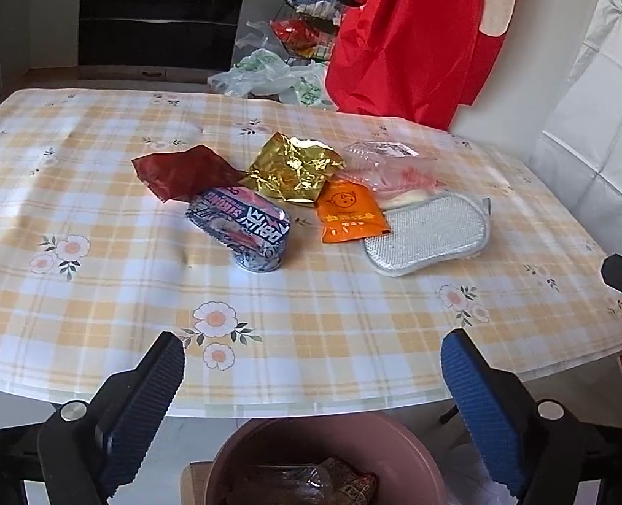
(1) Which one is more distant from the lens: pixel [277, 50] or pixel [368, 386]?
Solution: pixel [277, 50]
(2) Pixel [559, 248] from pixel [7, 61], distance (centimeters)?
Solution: about 225.8 cm
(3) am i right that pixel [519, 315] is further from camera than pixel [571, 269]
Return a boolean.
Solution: false
